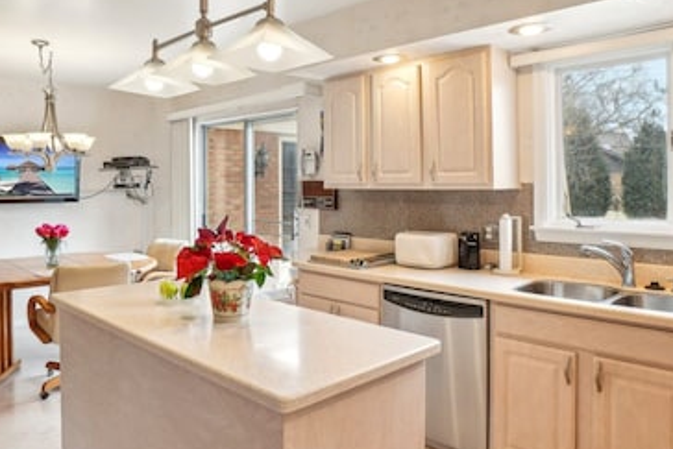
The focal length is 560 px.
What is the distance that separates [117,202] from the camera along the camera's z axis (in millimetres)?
5748

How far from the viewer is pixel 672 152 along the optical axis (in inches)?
110

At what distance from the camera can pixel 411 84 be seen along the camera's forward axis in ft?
10.5

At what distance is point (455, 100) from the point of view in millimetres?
3040

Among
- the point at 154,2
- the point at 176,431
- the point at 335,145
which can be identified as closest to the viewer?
the point at 176,431

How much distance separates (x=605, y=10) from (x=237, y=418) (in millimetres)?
2174

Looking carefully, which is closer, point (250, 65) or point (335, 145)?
point (250, 65)

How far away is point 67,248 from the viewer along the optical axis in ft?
17.6

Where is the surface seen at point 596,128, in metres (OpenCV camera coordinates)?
(1.31, -0.50, 3.06)

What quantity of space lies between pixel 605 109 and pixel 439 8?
39.3 inches

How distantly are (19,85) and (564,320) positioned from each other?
493 cm

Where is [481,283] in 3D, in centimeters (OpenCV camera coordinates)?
(68, 28, 286)

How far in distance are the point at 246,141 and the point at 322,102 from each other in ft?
4.48

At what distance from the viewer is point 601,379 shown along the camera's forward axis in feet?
7.87

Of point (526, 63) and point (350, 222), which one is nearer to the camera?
point (526, 63)

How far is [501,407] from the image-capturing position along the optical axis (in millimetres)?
2700

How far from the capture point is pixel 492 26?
8.68ft

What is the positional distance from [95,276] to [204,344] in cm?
182

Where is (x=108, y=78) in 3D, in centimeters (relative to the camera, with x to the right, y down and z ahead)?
(-217, -139, 505)

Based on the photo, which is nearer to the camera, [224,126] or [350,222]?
[350,222]

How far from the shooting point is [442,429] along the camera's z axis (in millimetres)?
2890

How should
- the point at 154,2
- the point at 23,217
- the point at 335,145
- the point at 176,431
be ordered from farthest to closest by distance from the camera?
the point at 23,217, the point at 335,145, the point at 154,2, the point at 176,431

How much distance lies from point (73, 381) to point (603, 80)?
2928 mm
